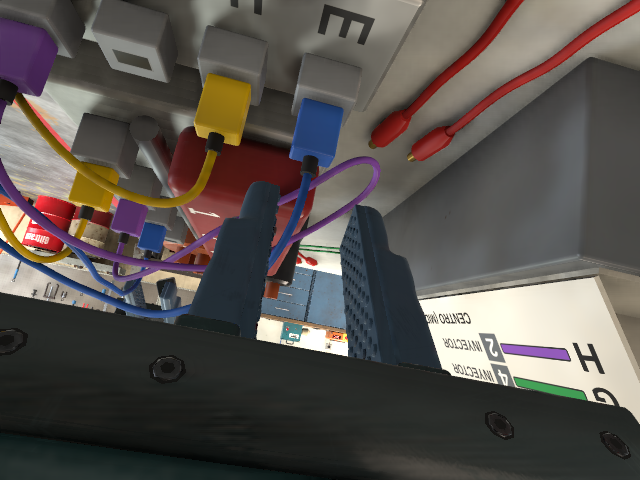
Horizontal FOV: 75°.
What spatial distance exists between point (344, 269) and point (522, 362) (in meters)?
0.191

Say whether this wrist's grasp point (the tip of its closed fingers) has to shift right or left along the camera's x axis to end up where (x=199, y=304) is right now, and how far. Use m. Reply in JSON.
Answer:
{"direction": "left", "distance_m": 0.022}

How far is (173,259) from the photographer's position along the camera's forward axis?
0.827 ft

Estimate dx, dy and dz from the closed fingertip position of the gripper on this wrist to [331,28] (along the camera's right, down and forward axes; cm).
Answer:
(0.8, -7.9, 1.8)

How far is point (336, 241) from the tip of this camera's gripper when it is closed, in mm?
583

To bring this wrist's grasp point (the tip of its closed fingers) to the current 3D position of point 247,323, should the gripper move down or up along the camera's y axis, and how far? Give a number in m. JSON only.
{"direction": "down", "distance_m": 0.026}

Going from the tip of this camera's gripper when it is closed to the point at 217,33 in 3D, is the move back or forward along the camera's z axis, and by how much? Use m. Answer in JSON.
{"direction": "forward", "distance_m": 0.028}

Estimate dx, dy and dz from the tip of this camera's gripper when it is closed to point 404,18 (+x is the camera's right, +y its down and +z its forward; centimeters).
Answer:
(3.5, -7.6, 0.6)

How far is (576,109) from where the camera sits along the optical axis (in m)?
0.215

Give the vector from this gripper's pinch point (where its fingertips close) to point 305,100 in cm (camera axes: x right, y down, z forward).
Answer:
(-0.3, -5.6, 3.7)

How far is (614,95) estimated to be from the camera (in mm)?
212

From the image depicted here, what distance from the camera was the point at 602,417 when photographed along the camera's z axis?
0.235ft

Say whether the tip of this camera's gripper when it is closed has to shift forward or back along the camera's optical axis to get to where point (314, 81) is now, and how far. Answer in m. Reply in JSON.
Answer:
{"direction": "forward", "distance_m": 0.032}

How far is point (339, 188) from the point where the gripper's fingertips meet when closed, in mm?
327

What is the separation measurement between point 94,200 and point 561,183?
262mm

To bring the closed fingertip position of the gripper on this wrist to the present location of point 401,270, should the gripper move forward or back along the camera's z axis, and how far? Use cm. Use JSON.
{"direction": "back", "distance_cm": 3.4}

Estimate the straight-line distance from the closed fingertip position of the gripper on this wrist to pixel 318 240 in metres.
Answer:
0.601

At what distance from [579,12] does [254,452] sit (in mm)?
232

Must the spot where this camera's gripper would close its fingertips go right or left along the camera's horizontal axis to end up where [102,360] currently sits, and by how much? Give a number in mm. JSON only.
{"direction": "left", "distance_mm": 26}

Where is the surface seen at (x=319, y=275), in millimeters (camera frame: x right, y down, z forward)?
(-6, 421, 4913)
